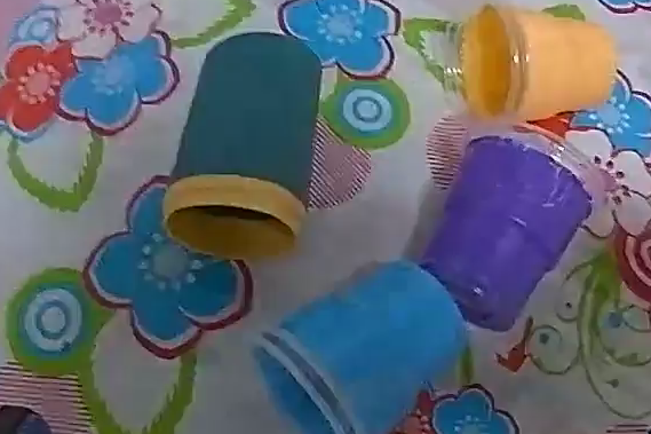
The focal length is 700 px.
1. Measure longest side of the purple cup @ 515,205. (Unit: m) A rough figure will do. Reply in plain English.
In the real world, the longest dimension of the purple cup @ 515,205 is about 0.08 m.
2. What does the blue cup @ 343,365 measure across, in m? A rough figure will do. Reply in plain English.
The estimated width of the blue cup @ 343,365 is 0.06 m.
3. How much does the blue cup @ 343,365 measure along its longest side, in m? A rough figure will do. Reply in plain English.
The physical length of the blue cup @ 343,365 comes to roughly 0.09 m.
4. Planning a pinch grasp: is the orange cup @ 528,66 narrower than the 0.1 m finger gap?
Yep
5. In the real world, how wide is the purple cup @ 515,205, in m? A rough figure will do. Reply in plain English.
The estimated width of the purple cup @ 515,205 is 0.06 m.
6. What's the range from the camera to the blue cup @ 343,365, in m? A rough figure will do. Reply in plain English.
The camera sees the blue cup @ 343,365 at a depth of 0.26 m.
7. Give me the direct distance from the orange cup @ 528,66 to the purple cup @ 515,205. (Unit: m) A rough figure will do. Reply in plain English.
A straight line from the orange cup @ 528,66 to the purple cup @ 515,205 would be 0.08 m long.
